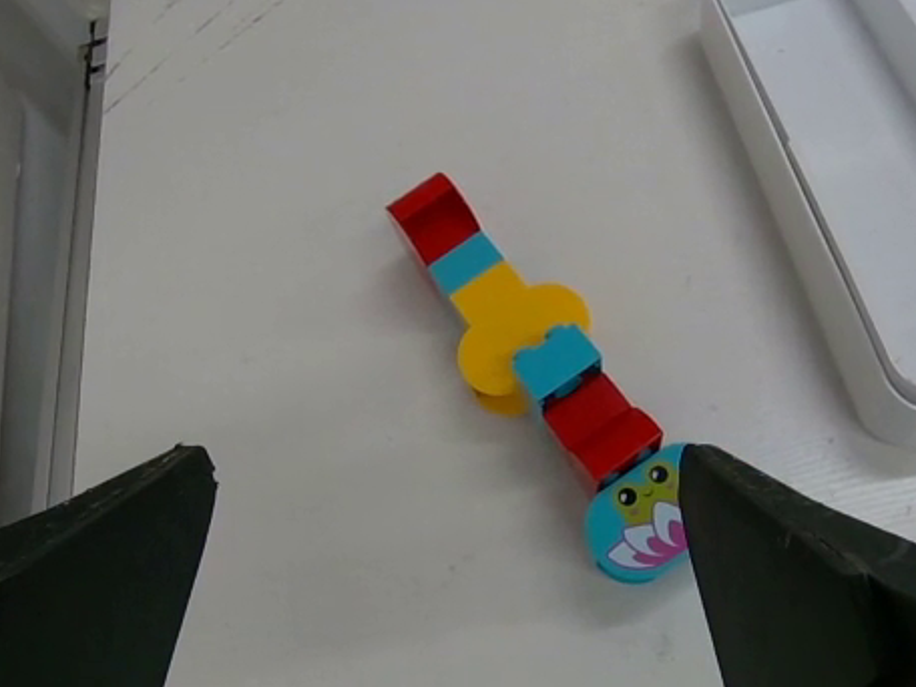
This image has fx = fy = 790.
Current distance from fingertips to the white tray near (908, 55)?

About 369 mm

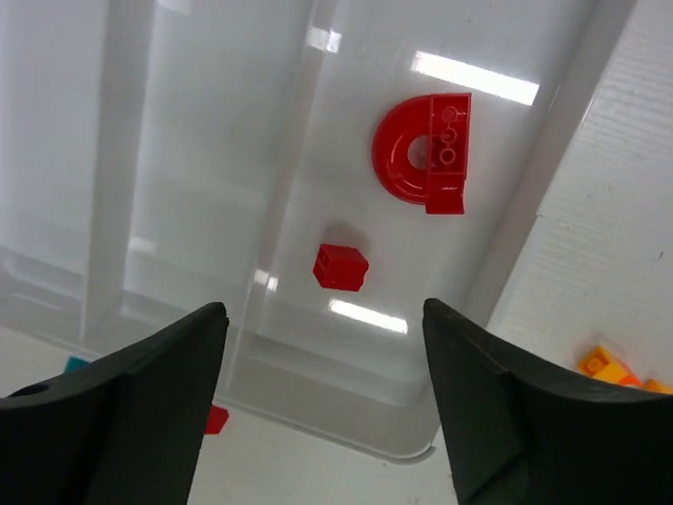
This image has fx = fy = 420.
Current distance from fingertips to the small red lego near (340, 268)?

About 49 mm

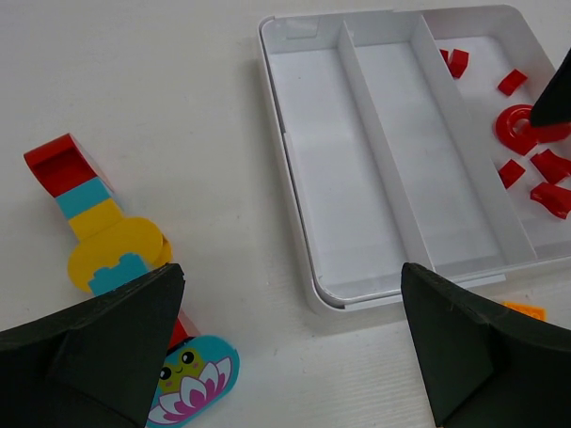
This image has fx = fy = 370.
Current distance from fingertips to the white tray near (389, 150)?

About 185 mm

